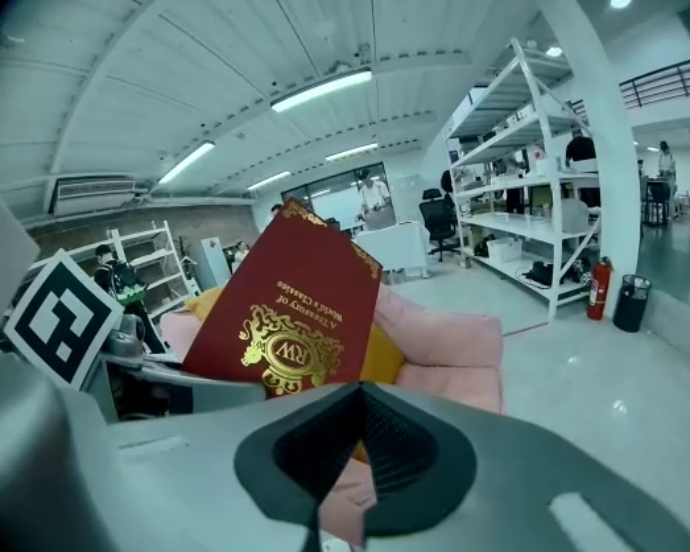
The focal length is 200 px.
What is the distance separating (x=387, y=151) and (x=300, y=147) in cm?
233.6

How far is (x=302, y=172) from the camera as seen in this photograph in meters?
5.297

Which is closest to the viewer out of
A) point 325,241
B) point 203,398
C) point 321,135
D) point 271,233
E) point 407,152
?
point 203,398

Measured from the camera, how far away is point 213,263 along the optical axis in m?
3.983

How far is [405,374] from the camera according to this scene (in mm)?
575

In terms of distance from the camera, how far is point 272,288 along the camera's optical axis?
0.630ft

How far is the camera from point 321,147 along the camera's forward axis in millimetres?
3950

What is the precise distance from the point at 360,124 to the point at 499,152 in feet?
9.347

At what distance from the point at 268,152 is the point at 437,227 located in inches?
147.99

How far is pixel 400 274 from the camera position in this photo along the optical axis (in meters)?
2.908

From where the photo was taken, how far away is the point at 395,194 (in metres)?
5.100

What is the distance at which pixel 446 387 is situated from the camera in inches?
18.43

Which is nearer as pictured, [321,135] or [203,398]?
[203,398]

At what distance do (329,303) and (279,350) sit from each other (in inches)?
2.89

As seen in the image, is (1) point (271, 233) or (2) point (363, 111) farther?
(2) point (363, 111)

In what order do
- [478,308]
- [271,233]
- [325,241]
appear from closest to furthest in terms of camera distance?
[271,233] < [325,241] < [478,308]

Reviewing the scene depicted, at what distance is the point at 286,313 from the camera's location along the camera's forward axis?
0.630ft

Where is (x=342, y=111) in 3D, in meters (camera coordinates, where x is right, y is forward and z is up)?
(-0.111, 2.907, 2.826)

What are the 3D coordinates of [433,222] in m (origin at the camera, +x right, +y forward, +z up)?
(1.560, 3.283, 0.974)

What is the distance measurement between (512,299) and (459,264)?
1.203 meters

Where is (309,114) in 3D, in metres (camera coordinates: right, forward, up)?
(-0.642, 2.794, 2.653)

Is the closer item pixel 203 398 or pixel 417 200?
pixel 203 398

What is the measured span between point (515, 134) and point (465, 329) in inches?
68.91
